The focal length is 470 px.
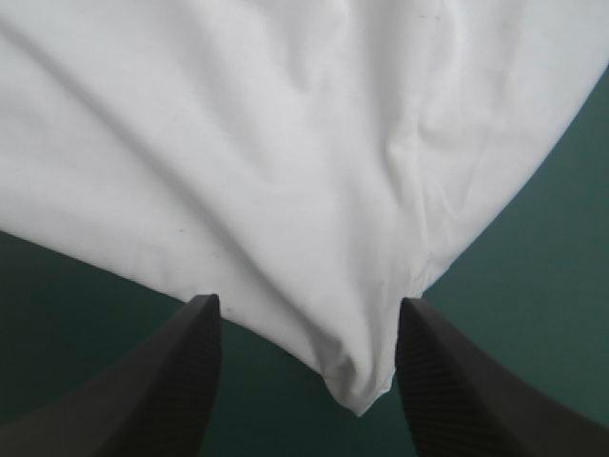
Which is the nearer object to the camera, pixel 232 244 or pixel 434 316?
pixel 434 316

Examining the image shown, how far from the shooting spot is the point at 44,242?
24.7cm

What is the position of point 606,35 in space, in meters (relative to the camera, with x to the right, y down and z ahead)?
(0.146, -0.082, 0.228)

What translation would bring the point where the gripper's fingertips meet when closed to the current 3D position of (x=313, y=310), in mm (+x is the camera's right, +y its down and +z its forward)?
(4, 18, 104)

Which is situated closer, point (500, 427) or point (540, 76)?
point (500, 427)

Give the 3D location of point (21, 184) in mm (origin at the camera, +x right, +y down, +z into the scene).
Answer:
(-146, -11, 245)

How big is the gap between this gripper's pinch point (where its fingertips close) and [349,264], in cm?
11.0

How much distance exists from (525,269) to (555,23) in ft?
0.40

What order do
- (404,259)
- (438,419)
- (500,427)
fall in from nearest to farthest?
(500,427), (438,419), (404,259)

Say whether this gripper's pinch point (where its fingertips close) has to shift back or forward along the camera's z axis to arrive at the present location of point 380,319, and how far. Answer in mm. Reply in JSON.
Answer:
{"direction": "forward", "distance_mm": 98}

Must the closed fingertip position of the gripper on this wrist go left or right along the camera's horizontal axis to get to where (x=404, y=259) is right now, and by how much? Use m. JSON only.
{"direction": "right", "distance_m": 0.047}

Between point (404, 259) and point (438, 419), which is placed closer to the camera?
point (438, 419)

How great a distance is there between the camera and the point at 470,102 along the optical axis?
23.1 centimetres

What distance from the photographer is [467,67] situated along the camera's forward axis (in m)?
0.23

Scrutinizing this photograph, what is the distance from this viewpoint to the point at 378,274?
0.742ft

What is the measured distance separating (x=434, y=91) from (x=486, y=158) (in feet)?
0.14

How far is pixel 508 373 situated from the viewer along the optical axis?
8.5 cm

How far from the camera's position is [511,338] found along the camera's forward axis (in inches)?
9.11

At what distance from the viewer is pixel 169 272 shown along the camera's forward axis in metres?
0.24

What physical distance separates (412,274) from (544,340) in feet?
0.24

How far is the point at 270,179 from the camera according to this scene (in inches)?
9.28

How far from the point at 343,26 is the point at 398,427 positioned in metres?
0.20

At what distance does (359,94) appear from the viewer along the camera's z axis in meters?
0.23

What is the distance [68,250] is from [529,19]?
259mm

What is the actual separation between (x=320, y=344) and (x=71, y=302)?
13.2 centimetres

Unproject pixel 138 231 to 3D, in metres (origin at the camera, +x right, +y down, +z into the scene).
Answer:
(-0.085, 0.013, 0.243)

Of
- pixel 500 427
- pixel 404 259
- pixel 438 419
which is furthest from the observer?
pixel 404 259
